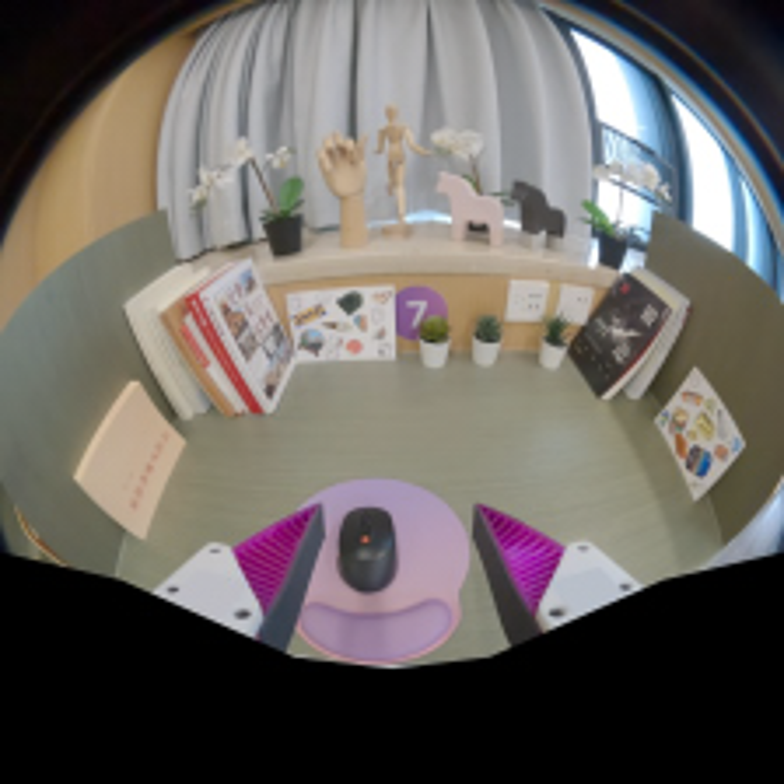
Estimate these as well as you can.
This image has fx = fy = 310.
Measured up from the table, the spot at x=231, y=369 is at 10.3 cm.
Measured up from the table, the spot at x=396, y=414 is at 0.0 cm.
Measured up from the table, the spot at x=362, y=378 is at 0.0 cm.
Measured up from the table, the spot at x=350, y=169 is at 37.9 cm.
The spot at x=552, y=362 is 1.7 cm above the table.
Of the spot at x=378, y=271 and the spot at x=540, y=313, the spot at x=378, y=271 is higher.
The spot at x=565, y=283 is 16.9 cm above the table.
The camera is 35.6 cm above the table.
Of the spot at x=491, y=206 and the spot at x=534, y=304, the spot at x=491, y=206 is higher.
